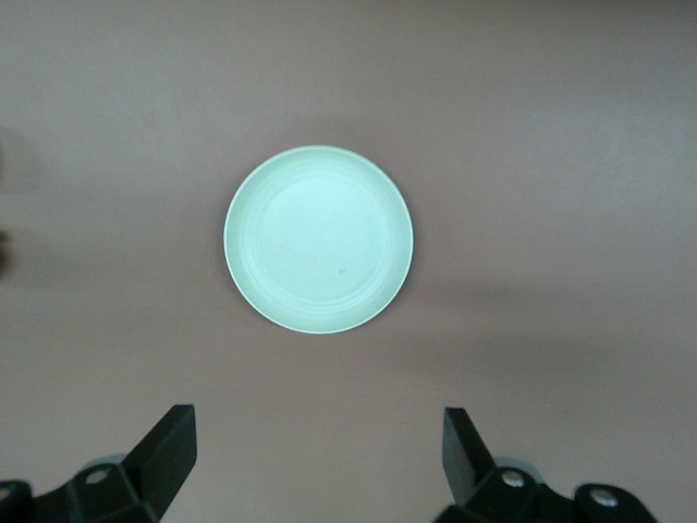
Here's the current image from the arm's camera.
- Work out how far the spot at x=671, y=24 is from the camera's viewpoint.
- 48.4 cm, roughly.
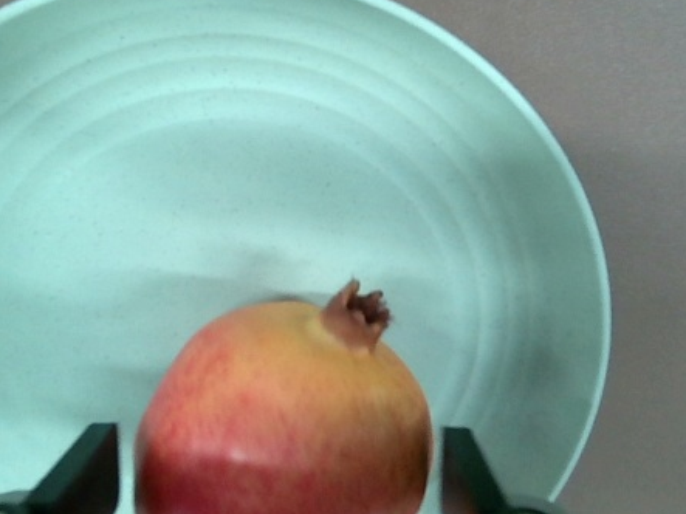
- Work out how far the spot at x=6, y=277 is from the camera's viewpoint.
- 17.5 cm, roughly.
